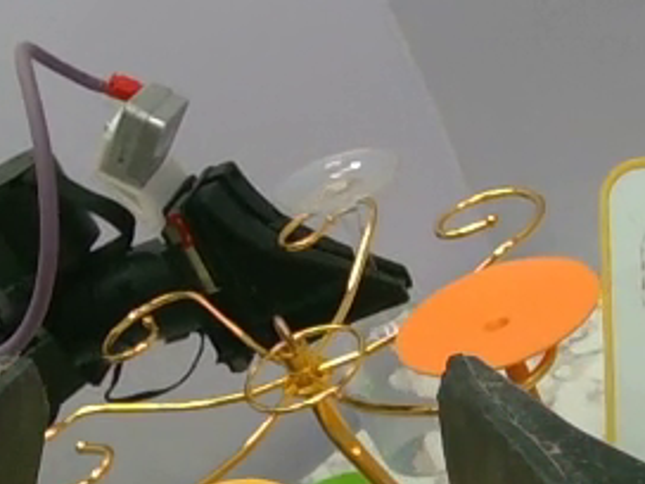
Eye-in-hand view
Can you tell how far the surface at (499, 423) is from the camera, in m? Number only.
0.110
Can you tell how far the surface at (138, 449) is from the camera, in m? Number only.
0.860
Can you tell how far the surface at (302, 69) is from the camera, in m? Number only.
0.929
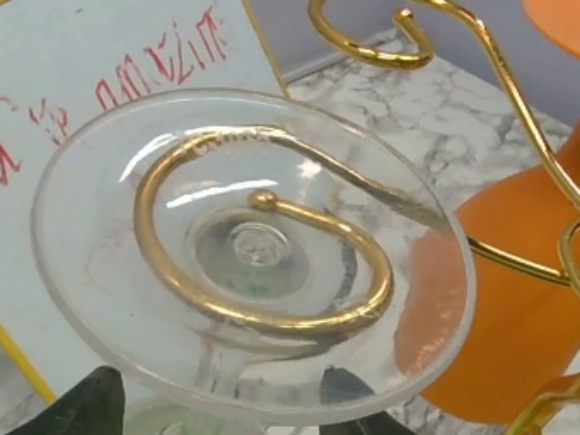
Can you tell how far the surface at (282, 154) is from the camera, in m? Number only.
0.142
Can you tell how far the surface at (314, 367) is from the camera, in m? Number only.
0.108
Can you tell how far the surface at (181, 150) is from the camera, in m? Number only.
0.139
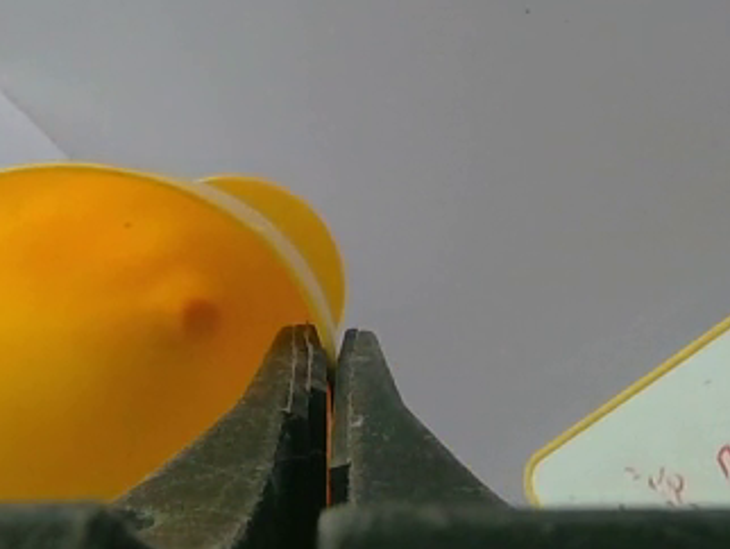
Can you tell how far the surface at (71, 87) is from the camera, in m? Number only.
0.952
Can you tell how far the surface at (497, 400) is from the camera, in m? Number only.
0.937
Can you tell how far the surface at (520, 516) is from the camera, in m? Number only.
0.034
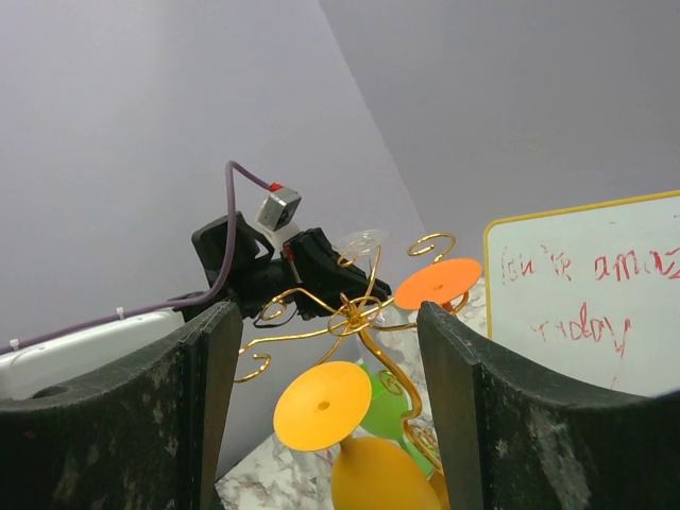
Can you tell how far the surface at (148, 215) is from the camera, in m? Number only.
0.722
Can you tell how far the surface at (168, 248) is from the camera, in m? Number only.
0.743
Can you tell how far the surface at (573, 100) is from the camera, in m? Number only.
0.599
